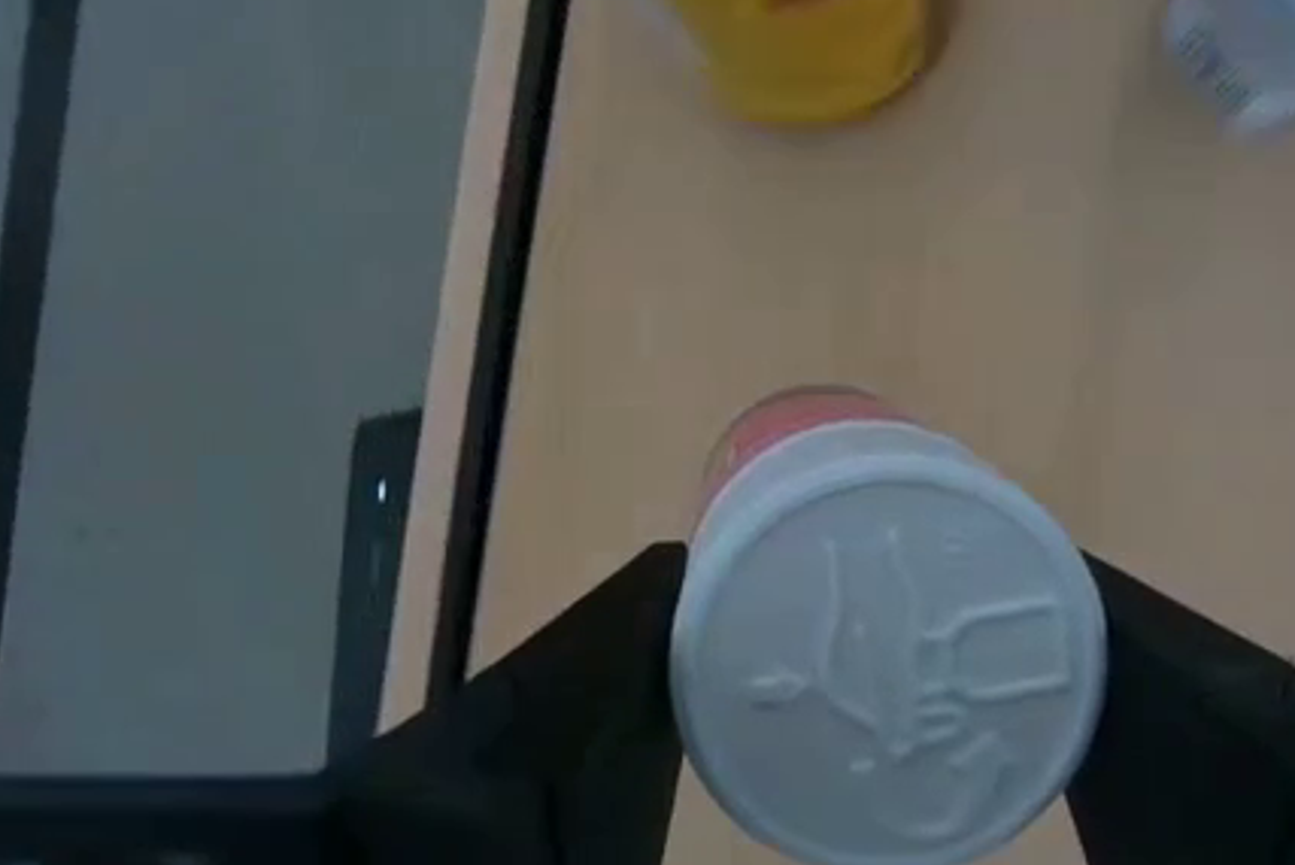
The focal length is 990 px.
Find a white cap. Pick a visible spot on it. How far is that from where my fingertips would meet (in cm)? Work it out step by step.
Where the fingertips would meet: at (877, 600), depth ≈ 11.0 cm
White cap: at (890, 611), depth ≈ 8.5 cm
Ahead = object depth - fingertip depth = 8.5 - 11.0 = -2.5 cm
Right of the fingertips ≈ -0.1 cm
Down from the fingertips ≈ -0.3 cm
Total distance = sqrt(ahead^2 + right^2 + down^2) = sqrt((-2.5)^2 + (-0.1)^2 + (-0.3)^2) = 2.5 cm
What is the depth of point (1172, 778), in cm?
7.5
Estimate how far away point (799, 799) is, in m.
0.087
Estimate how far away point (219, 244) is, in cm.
118.5
